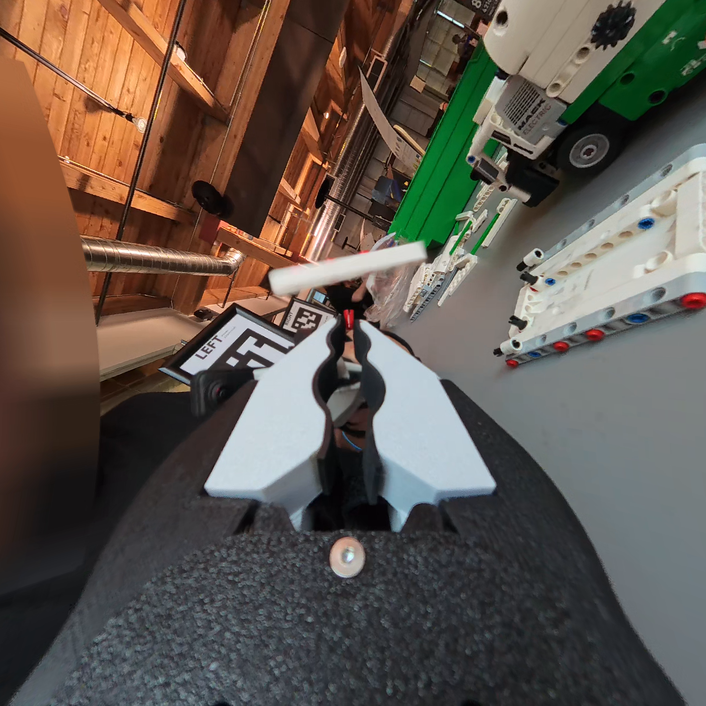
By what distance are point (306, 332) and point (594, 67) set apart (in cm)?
22.0

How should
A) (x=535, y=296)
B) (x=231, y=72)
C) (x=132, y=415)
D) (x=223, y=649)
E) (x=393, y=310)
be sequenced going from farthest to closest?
1. (x=231, y=72)
2. (x=393, y=310)
3. (x=132, y=415)
4. (x=535, y=296)
5. (x=223, y=649)

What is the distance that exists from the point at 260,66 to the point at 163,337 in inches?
130.24

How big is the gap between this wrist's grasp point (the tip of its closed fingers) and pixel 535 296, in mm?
117

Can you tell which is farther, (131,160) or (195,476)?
(131,160)

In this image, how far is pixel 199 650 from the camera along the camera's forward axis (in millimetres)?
40

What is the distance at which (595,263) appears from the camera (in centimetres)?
14.6

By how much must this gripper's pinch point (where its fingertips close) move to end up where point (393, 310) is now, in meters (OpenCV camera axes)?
(0.085, -0.072, 0.462)

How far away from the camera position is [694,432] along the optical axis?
81 millimetres

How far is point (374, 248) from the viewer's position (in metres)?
0.647

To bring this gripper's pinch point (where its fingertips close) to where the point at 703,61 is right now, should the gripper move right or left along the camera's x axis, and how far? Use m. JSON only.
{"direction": "right", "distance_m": 0.144}

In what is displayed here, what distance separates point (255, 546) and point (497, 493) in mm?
49

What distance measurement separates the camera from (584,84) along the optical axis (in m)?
0.144

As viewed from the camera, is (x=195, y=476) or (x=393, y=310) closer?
(x=195, y=476)

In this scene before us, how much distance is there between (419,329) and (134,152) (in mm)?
3878

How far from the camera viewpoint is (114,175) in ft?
9.314

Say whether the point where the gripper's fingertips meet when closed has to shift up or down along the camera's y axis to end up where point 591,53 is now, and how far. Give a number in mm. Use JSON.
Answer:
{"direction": "up", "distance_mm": 120}

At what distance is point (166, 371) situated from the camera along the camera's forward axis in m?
0.581

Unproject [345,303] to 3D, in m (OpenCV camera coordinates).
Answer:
(-0.066, -0.456, 2.729)

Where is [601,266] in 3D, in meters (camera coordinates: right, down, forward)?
(0.118, -0.041, 0.140)

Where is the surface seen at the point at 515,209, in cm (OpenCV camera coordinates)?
(15.6, -13.8, 28.5)

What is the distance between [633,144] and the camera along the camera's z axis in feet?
0.531

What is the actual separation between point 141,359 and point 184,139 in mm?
2589

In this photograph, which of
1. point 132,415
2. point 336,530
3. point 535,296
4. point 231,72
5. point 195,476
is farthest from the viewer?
point 231,72

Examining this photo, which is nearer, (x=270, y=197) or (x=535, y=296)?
(x=535, y=296)

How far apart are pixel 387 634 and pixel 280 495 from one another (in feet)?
0.107

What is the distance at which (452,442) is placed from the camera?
0.074 m
